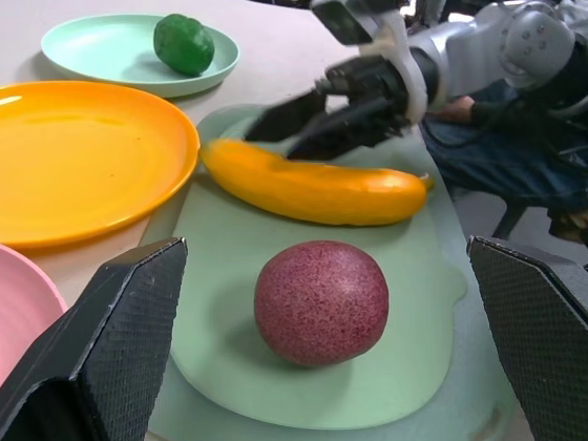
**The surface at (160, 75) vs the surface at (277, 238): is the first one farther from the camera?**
Yes

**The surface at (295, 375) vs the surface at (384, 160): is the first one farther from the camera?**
No

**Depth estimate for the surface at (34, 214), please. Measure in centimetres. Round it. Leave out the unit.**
25

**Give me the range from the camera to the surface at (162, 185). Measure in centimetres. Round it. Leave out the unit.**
28

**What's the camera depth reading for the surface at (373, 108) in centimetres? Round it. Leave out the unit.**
27

